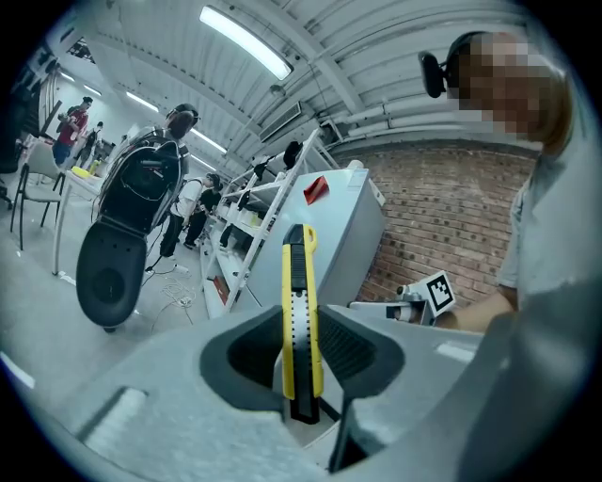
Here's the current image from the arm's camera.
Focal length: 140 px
**Question:** What's the distance to the point at [229, 218] from the camera position (meters)? Leave out the unit.
**Answer:** 1.64

**Question:** Which is more close to camera, the point at [382, 168] or the point at [338, 147]?
**Answer:** point at [382, 168]

**Question:** distance camera the point at [330, 134]
In meters, please. Leave out the unit.
**Answer:** 1.64

**Question:** which of the point at [260, 219] and the point at [286, 259] does the camera see from farther away
**Answer:** point at [260, 219]

**Question:** Is the point at [354, 270] less than 2 m out from the lens?
**Answer:** Yes.

